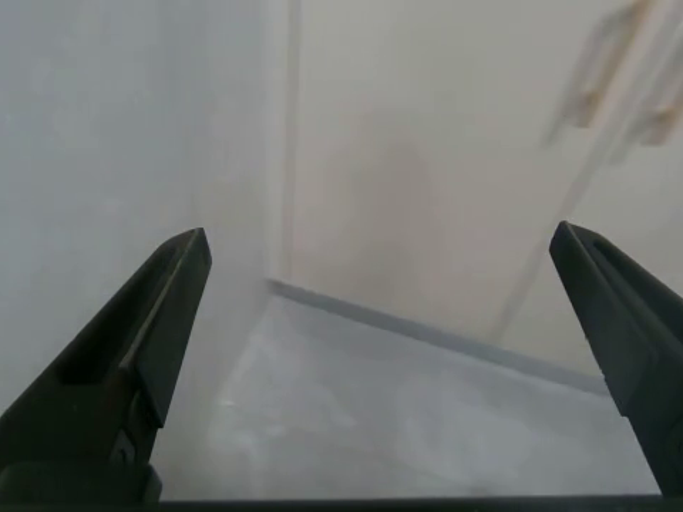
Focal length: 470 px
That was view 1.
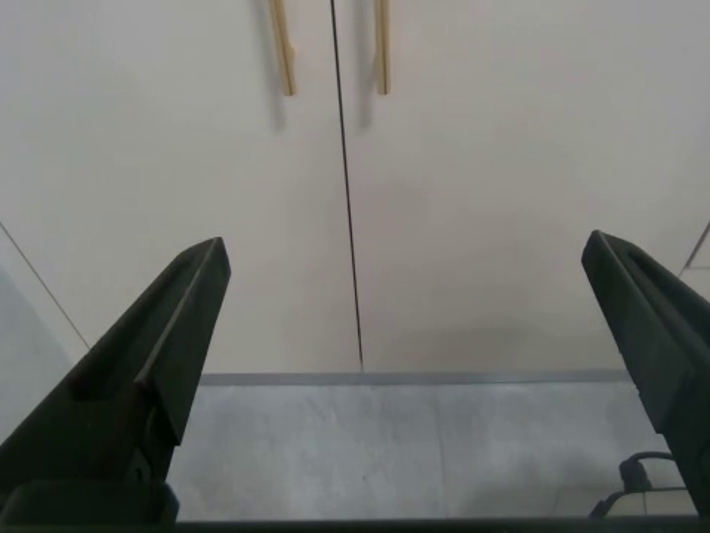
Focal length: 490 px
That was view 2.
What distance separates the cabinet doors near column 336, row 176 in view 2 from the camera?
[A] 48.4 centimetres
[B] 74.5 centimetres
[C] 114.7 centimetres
[A]
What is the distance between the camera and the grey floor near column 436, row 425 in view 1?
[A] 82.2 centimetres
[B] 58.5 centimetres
[A]
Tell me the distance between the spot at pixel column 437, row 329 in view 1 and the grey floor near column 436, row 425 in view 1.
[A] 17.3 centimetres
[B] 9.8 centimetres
[A]
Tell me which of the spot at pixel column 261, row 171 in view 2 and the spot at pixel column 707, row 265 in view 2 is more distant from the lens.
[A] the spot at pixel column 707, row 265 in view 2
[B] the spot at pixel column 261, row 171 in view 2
[A]
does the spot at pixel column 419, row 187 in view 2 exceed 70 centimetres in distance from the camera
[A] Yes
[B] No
[B]
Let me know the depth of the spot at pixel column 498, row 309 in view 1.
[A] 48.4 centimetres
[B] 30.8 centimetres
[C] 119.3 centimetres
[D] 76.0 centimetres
[D]
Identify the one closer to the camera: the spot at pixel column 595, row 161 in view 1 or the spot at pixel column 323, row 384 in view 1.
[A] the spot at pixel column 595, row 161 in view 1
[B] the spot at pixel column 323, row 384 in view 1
[A]
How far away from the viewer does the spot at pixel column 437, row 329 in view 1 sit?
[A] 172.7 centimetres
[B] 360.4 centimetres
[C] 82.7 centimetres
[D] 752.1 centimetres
[C]
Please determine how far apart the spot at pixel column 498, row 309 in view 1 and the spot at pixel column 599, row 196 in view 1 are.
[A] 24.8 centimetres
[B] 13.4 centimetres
[A]
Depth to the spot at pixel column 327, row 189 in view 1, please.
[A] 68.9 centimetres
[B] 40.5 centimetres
[A]
